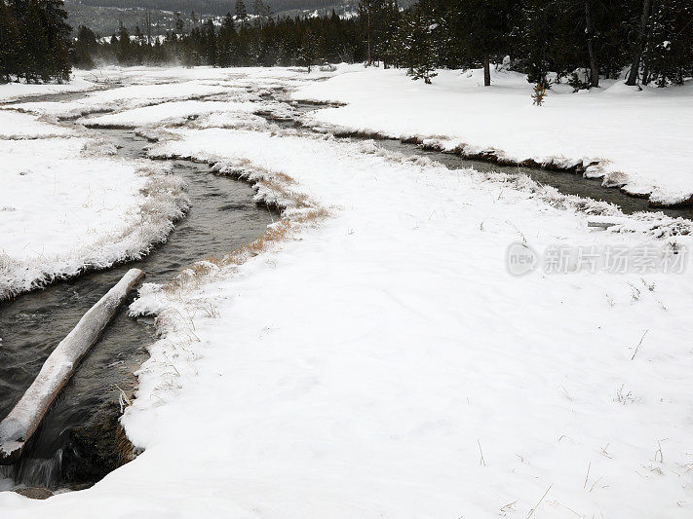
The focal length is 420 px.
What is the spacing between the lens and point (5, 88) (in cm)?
4769

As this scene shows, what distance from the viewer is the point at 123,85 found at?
2305 inches

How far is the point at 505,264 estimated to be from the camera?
8.41 m

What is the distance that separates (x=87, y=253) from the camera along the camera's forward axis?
30.6ft

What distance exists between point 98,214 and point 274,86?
48838mm

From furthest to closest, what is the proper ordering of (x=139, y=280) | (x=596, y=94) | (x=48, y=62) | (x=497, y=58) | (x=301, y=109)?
(x=48, y=62) → (x=497, y=58) → (x=301, y=109) → (x=596, y=94) → (x=139, y=280)

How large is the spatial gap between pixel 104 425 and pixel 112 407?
291 mm

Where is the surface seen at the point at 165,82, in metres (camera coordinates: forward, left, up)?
(60.69, 26.90, 26.28)

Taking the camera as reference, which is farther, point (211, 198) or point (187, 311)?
point (211, 198)

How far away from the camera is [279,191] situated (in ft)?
46.2

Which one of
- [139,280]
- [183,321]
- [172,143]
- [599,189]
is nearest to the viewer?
[183,321]

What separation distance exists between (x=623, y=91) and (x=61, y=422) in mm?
36029

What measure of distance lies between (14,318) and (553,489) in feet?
28.4

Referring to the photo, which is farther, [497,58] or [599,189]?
[497,58]

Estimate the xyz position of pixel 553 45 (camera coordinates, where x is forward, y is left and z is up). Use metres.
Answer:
(32.21, -15.73, 16.38)

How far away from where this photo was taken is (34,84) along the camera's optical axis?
177 feet

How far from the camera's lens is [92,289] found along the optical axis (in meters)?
8.42

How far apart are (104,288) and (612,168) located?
614 inches

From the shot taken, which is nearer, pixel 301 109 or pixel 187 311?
pixel 187 311

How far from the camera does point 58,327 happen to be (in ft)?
23.3

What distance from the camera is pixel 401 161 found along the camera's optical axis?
17.3 metres

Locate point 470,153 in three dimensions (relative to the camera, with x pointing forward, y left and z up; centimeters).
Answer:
(1828, -537, 464)

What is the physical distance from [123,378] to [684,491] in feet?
21.5
